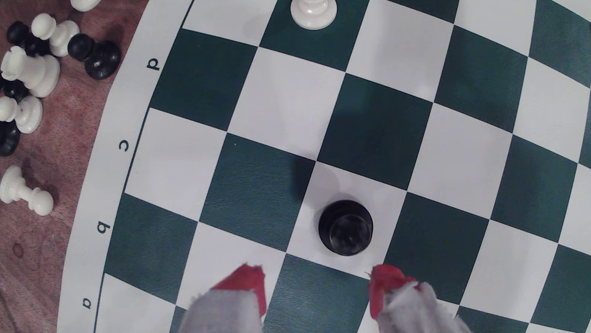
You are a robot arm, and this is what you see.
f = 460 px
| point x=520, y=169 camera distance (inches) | 6.8 |
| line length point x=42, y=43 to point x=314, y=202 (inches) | 6.1 |
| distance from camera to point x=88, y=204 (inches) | 7.2 |
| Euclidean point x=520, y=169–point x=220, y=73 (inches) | 5.1 |
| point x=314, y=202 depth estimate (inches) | 7.0 |
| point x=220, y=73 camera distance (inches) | 7.2 |
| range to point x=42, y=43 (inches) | 7.3 |
